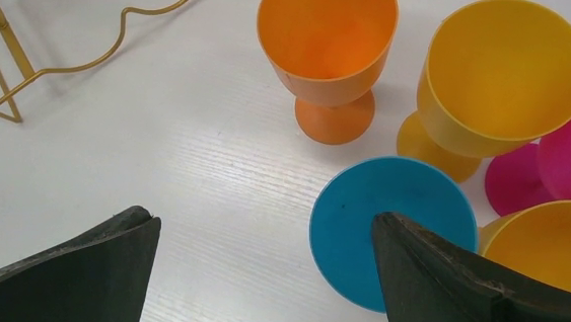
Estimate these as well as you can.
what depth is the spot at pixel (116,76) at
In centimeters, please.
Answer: 45.6
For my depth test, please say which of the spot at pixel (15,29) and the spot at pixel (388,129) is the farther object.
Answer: spot at pixel (15,29)
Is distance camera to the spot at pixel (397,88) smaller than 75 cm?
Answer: yes
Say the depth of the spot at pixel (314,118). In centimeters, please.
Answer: 41.3
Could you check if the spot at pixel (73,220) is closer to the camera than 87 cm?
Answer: yes
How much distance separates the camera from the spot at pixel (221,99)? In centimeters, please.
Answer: 43.5
